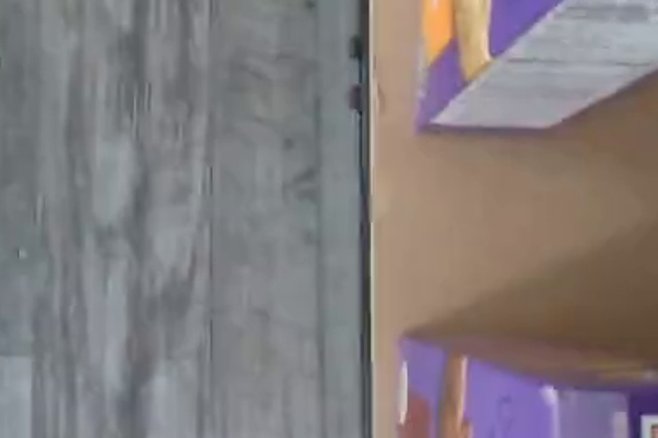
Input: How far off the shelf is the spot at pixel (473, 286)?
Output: approx. 0.0cm
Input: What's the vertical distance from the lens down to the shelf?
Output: approx. 38.7cm
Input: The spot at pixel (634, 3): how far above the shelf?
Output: approx. 18.4cm
